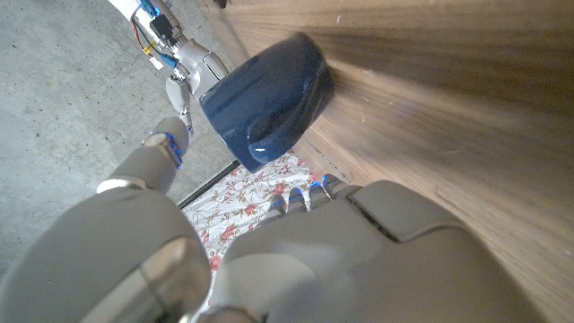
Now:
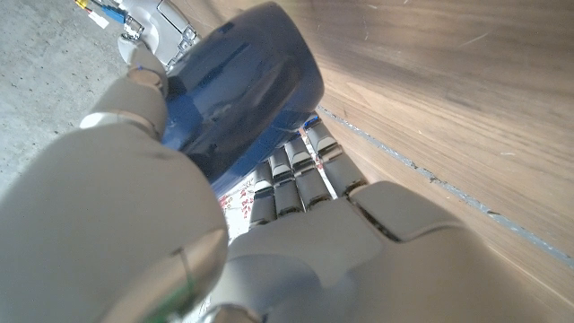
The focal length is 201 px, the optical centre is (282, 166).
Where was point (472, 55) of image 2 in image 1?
[451, 164]
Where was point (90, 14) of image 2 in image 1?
[150, 59]
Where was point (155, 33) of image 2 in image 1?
[197, 77]
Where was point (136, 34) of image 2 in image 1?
[182, 77]
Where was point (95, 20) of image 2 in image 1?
[154, 63]
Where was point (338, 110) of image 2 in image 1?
[346, 171]
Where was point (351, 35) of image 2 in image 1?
[351, 114]
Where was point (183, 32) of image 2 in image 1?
[220, 79]
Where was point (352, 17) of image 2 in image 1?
[350, 101]
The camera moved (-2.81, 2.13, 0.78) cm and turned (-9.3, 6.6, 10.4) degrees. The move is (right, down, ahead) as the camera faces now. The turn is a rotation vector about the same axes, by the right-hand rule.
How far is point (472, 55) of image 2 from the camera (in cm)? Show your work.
Match in image 1: (451, 164)
Lens distortion: small, but non-square pixels can throw off triangulation
Depth ≈ 11.3 cm
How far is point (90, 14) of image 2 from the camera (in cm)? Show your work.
Match in image 1: (150, 59)
Lens distortion: small, but non-square pixels can throw off triangulation
Depth ≈ 29.5 cm
